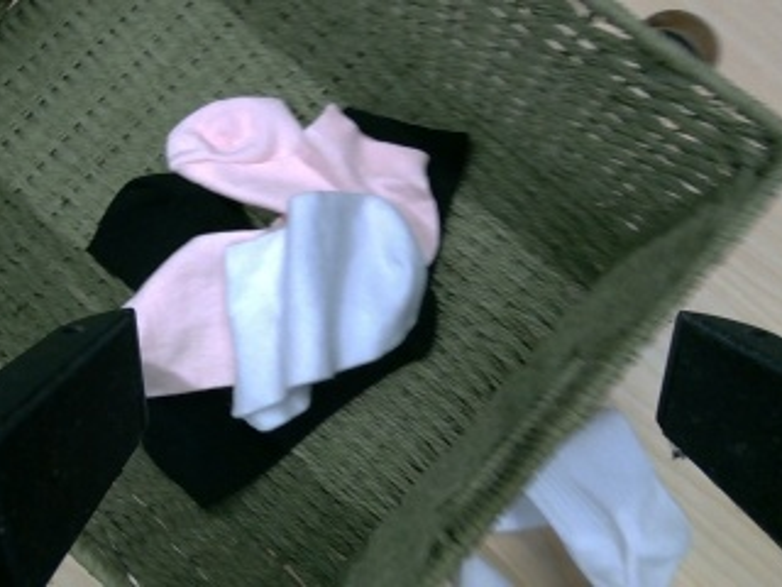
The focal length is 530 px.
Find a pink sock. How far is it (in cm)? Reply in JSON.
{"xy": [243, 150], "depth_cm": 29.5}
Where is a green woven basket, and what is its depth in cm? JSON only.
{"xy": [634, 160], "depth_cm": 23.0}
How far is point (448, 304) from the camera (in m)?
0.28
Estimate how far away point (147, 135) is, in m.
0.31
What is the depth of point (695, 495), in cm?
26.8
